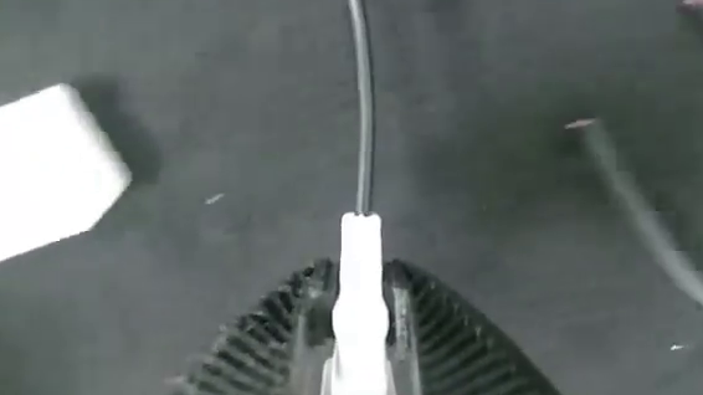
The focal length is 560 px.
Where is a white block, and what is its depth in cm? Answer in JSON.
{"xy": [52, 169], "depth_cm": 14.3}
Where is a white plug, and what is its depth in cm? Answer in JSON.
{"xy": [358, 348], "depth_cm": 12.1}
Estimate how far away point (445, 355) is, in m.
0.10
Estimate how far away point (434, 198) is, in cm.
15.2
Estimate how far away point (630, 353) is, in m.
0.18
